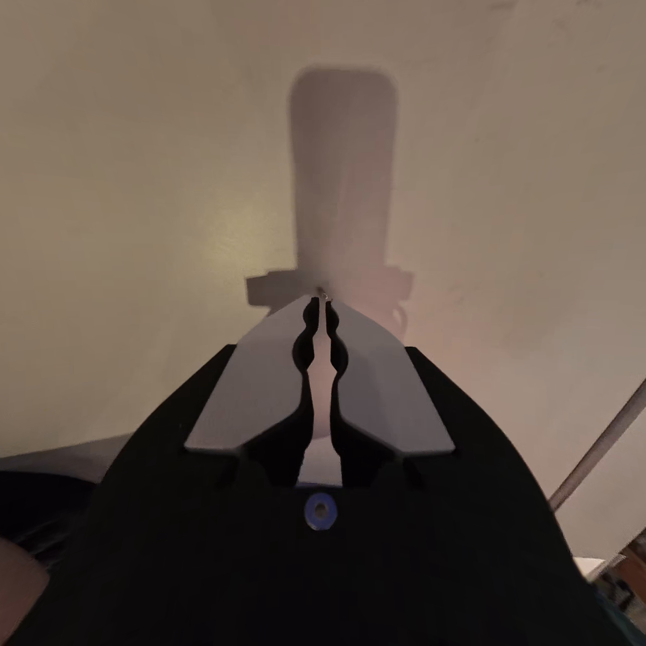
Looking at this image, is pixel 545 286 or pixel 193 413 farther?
pixel 545 286

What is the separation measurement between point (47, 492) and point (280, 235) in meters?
0.224

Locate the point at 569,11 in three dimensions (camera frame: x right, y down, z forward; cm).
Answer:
(10.8, -13.6, 11.8)

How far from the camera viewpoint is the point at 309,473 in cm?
21.8

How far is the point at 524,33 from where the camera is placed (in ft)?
0.393

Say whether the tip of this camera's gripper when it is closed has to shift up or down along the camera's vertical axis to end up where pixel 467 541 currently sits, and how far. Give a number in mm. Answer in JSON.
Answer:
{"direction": "down", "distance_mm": 47}

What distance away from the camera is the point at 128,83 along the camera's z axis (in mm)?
110

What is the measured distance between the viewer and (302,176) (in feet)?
0.433

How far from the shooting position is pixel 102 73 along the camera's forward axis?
108mm

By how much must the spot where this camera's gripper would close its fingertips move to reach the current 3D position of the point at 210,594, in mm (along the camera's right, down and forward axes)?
(-16, 50, -103)

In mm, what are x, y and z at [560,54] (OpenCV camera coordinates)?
(109, -123, 124)

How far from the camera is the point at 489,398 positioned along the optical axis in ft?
0.684

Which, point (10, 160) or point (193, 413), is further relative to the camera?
point (10, 160)

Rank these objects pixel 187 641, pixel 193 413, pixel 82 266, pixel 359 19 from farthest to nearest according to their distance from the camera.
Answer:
pixel 82 266, pixel 359 19, pixel 193 413, pixel 187 641

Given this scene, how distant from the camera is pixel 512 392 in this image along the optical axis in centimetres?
20.9

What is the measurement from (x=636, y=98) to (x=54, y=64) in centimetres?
26.3

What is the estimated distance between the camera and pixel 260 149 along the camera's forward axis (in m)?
0.125

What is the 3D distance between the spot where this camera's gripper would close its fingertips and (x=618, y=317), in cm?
21.4

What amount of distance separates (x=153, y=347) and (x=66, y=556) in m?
0.128

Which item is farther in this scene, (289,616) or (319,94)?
(319,94)

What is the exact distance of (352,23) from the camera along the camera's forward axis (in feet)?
0.366

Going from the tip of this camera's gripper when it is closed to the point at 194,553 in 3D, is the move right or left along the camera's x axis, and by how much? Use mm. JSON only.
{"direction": "left", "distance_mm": 20}

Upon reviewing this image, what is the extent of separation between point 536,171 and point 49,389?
0.301 meters

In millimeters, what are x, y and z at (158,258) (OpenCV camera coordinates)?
(-84, -33, 139)

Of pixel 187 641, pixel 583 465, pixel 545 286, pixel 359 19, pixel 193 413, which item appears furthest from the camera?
pixel 583 465

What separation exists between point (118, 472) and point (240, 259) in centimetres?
10.9

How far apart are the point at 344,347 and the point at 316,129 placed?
0.338 ft
